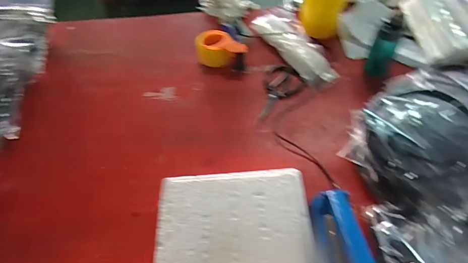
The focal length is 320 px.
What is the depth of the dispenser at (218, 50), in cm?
94.4
